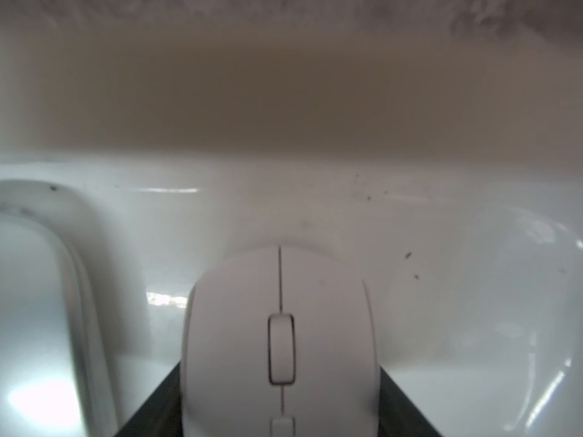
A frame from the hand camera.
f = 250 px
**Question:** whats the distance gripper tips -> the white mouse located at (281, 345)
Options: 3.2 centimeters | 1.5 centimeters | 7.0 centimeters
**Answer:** 3.2 centimeters

